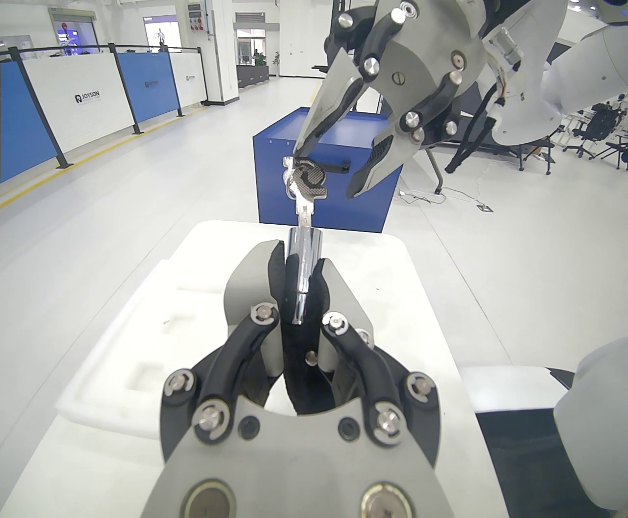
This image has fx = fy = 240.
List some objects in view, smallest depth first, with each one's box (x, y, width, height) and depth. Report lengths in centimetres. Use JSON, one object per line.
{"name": "white foam tray", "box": [56, 260, 171, 179], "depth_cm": 39.6}
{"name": "blue metal cabinet", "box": [253, 107, 148, 126], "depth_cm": 64.0}
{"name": "white partition panel", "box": [25, 53, 108, 99], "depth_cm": 259.5}
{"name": "blue partition panel", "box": [119, 52, 61, 70], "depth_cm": 352.9}
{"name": "electrical control box", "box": [187, 3, 19, 29], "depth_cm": 416.1}
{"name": "white partition panel", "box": [170, 52, 37, 55], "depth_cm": 441.2}

